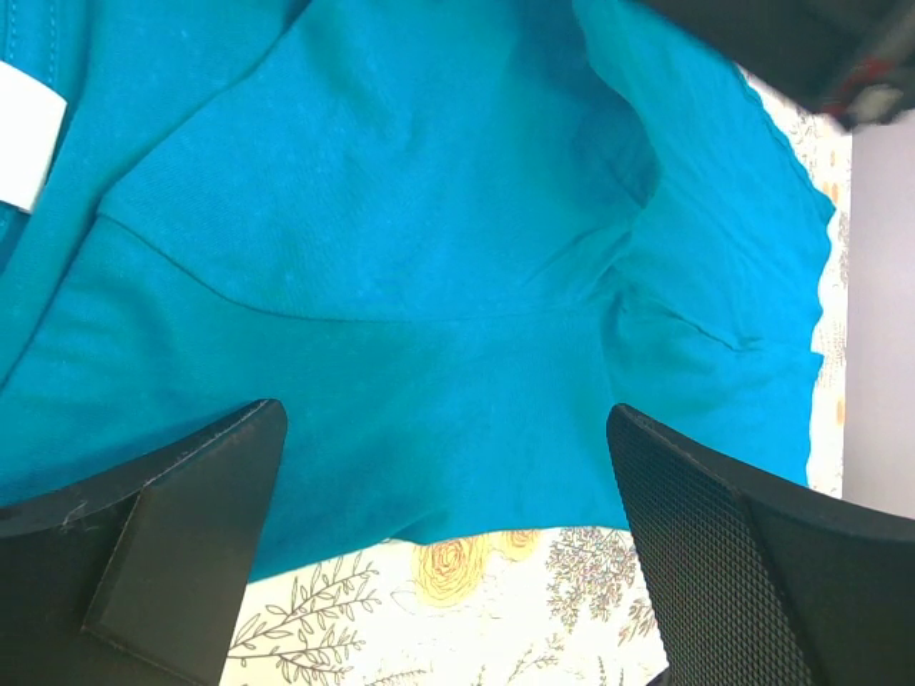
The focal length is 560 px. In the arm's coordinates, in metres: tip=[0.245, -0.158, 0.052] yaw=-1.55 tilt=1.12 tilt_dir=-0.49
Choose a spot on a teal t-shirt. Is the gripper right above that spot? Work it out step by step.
Teal t-shirt: at (452, 227)
Spot straight below the gripper: (364, 408)
Gap right in the image ≈ 0.034 m
Gap up in the image ≈ 0.061 m
Image right, in the arm's axes = (cos(yaw), sin(yaw)) = (cos(-1.55), sin(-1.55)) = (0.021, -1.000)
Image up, in the arm's axes = (-sin(yaw), cos(yaw)) = (1.000, 0.021)
Move = gap right · image right + gap up · image up = 0.034 · (0.021, -1.000) + 0.061 · (1.000, 0.021) = (0.062, -0.033) m
New position = tip + move = (0.245, -0.158) + (0.062, -0.033) = (0.307, -0.191) m
Length of the move = √(0.062² + (-0.033)²) = 0.070 m
Lined up (within 0.02 m)? 0.070 ≥ 0.02, so no
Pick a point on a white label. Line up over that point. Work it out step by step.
White label: at (33, 107)
Spot straight below the gripper: (364, 408)
Gap right in the image ≈ -0.086 m
Gap up in the image ≈ 0.066 m
Image right, in the arm's axes = (cos(yaw), sin(yaw)) = (cos(-1.55), sin(-1.55)) = (0.021, -1.000)
Image up, in the arm's axes = (-sin(yaw), cos(yaw)) = (1.000, 0.021)
Move = gap right · image right + gap up · image up = -0.086 · (0.021, -1.000) + 0.066 · (1.000, 0.021) = (0.064, 0.087) m
New position = tip + move = (0.245, -0.158) + (0.064, 0.087) = (0.309, -0.071) m
Length of the move = √(0.064² + 0.087²) = 0.108 m
Lined up before moving (within 0.02 m)? 0.108 ≥ 0.02, so no
